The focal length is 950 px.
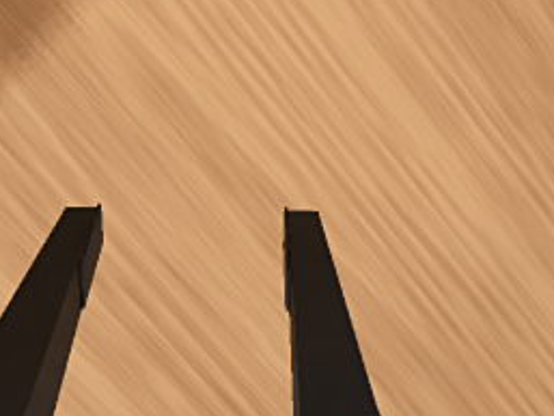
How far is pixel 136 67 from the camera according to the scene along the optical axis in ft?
0.891

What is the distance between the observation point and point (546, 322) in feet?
1.057

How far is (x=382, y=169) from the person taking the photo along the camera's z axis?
0.295 meters

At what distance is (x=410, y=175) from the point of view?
29.7cm

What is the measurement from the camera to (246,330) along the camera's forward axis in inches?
11.92
